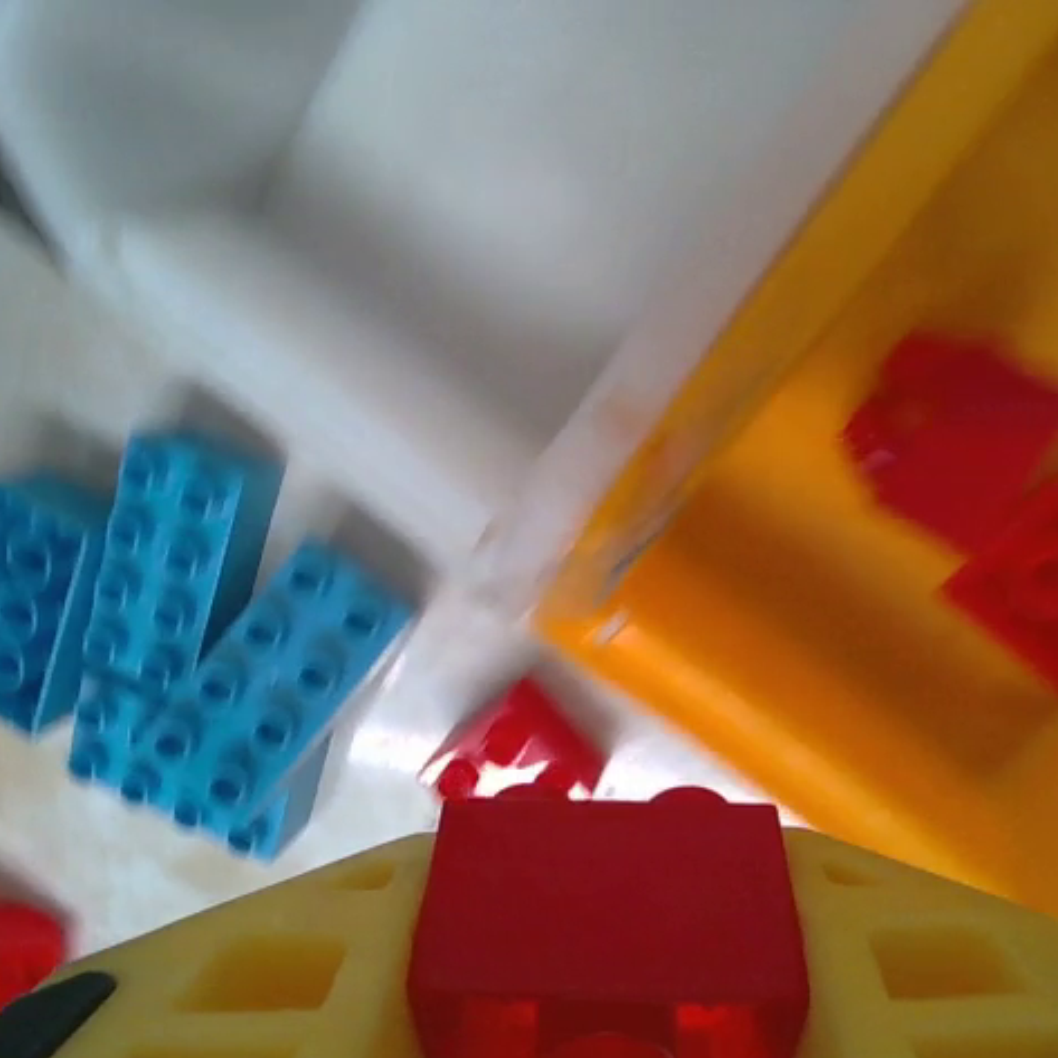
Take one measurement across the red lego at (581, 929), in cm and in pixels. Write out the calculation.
True span ≈ 3.0 cm
Endpoints: (417, 929), (801, 929)
Span in the image = 801 - 417 = 384 px
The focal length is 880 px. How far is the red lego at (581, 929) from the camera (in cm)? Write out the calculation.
Depth = focal length * true span / span in the image = 880 * 3.0 / 384 = 6.9 cm
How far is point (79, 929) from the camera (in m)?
0.28
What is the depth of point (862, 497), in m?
0.19
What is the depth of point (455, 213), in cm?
19.7
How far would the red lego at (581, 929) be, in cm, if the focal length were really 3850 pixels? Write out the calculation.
Depth = focal length * true span / span in the image = 3850 * 3.0 / 384 = 30.1 cm
